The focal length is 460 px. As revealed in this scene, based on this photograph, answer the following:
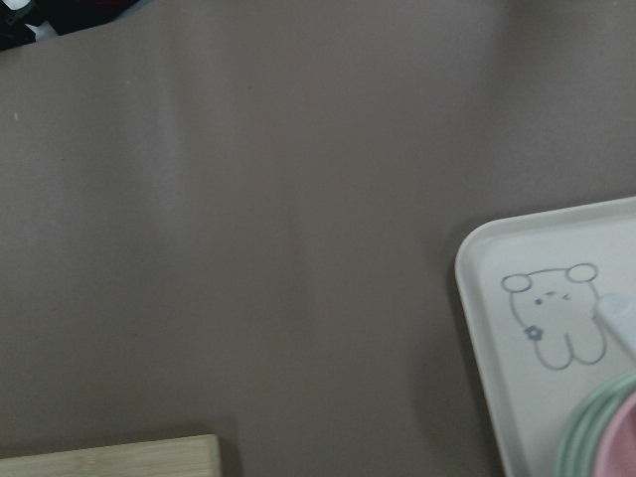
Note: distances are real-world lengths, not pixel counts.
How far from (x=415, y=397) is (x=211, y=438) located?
134 mm

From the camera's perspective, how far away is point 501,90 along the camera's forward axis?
1.121ft

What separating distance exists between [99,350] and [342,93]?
26.6 centimetres

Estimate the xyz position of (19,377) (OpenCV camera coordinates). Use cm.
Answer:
(-22.3, 10.1, 34.2)

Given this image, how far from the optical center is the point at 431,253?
12.50 inches

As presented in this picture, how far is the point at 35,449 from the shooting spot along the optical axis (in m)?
0.326

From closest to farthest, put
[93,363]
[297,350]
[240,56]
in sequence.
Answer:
[297,350] → [93,363] → [240,56]

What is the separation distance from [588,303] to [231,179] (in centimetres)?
26.3

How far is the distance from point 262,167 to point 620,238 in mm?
252

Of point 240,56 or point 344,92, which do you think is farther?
point 240,56

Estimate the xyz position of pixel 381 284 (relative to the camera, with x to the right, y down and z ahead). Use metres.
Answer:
(0.043, 0.030, 0.318)

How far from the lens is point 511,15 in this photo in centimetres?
35.8

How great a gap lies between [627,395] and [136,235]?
32.7 centimetres

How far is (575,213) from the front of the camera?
0.997 ft

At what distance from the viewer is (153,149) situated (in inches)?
14.85

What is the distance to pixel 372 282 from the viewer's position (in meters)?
0.319

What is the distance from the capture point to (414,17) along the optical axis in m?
0.371

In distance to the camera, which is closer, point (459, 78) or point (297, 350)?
point (297, 350)

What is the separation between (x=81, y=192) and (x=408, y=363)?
0.947 feet

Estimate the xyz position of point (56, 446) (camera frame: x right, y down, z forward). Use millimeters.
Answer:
(-185, 145, 324)

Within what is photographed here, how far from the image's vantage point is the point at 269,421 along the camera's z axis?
1.003 feet

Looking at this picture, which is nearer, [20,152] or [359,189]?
[359,189]

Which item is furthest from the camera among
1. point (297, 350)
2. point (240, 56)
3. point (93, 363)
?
point (240, 56)
